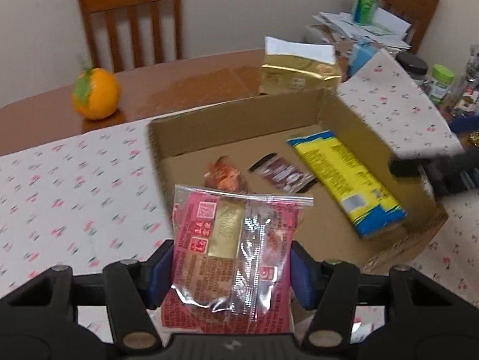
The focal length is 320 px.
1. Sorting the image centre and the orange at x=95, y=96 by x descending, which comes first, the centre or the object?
the centre
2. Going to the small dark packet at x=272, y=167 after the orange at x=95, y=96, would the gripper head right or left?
right
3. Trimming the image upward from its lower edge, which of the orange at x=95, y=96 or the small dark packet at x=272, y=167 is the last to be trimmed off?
the orange
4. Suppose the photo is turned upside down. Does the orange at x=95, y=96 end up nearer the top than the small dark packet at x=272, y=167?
no
